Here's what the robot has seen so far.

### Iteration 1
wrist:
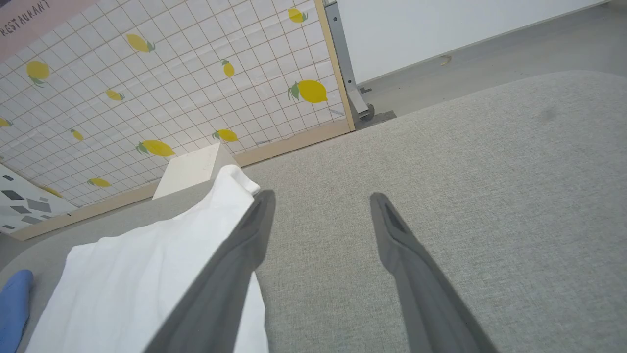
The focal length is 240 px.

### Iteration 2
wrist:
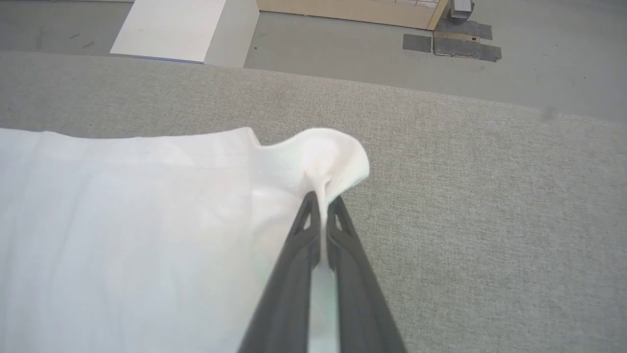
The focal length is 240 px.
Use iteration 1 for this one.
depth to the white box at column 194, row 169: 812 mm.
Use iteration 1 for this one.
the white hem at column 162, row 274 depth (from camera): 223 mm.

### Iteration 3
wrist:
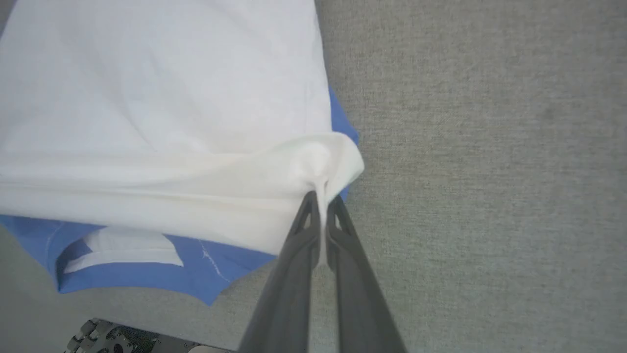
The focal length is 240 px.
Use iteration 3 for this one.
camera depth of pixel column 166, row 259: 151 mm.

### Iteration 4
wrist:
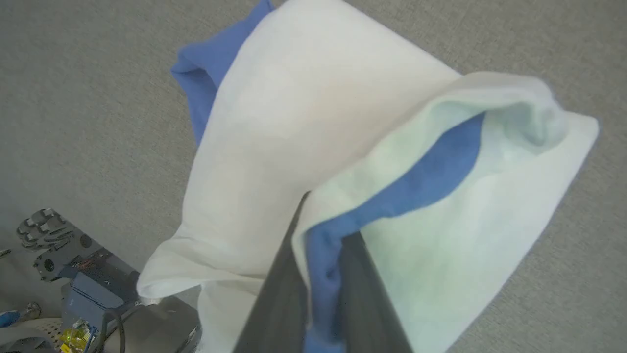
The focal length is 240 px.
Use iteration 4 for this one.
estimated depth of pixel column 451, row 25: 128 mm.
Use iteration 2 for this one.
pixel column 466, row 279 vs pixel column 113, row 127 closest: Pixel column 466, row 279.

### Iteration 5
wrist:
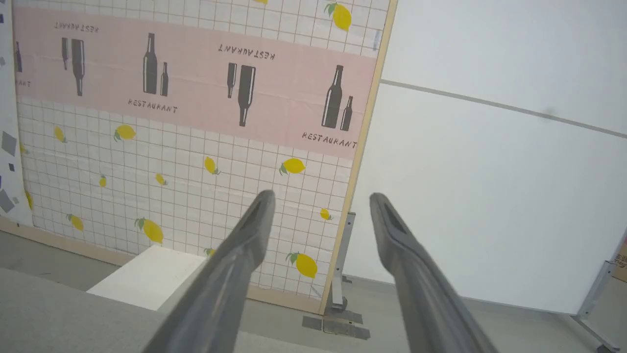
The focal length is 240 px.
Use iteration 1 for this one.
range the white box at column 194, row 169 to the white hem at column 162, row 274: 654 mm.

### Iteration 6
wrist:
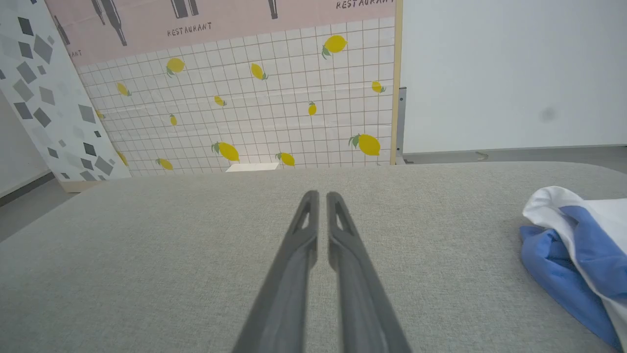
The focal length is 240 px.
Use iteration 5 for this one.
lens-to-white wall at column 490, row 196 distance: 929 mm.
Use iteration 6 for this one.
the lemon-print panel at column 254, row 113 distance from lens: 941 mm.
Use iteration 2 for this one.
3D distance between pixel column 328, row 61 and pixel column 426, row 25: 264 mm.
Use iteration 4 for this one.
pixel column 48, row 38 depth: 149 mm.
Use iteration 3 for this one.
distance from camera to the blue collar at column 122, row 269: 154 mm.
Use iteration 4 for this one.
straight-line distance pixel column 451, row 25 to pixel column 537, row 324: 177 mm.
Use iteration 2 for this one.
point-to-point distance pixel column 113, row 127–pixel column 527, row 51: 849 mm.
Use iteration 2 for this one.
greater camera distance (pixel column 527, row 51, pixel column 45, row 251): Pixel column 527, row 51.
